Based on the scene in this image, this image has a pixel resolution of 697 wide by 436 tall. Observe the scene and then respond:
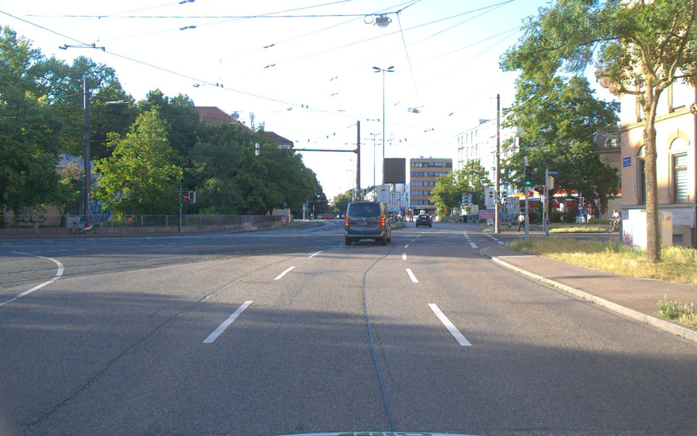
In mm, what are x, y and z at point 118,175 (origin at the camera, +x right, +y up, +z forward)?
(-17791, 2807, 44224)

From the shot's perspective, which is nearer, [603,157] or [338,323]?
[338,323]

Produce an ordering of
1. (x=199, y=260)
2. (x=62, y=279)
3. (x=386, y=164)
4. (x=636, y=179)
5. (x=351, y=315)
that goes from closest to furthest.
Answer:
(x=351, y=315)
(x=62, y=279)
(x=199, y=260)
(x=636, y=179)
(x=386, y=164)

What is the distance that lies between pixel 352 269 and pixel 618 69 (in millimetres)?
9117

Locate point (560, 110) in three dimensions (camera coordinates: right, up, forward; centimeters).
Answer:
(2159, 1032, 6145)

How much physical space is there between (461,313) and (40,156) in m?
39.2

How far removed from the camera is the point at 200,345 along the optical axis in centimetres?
654

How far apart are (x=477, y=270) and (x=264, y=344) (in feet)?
30.7

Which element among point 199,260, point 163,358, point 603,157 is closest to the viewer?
point 163,358

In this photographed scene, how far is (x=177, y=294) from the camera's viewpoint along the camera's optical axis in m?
10.2

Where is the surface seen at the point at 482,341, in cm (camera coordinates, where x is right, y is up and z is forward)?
(150, -142, 688)

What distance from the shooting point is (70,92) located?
6851cm

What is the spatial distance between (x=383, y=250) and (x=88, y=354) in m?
16.0

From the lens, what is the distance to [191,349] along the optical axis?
6.38 meters

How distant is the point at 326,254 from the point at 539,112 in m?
47.9

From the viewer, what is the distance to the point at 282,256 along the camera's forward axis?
18.4 meters

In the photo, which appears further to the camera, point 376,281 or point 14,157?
point 14,157

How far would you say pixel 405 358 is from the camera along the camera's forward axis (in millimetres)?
6128

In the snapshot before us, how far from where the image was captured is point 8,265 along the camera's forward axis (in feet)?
50.9

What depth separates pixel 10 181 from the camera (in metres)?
37.7

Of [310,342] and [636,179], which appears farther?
[636,179]

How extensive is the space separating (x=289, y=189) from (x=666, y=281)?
218ft

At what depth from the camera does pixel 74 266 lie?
15.0 m
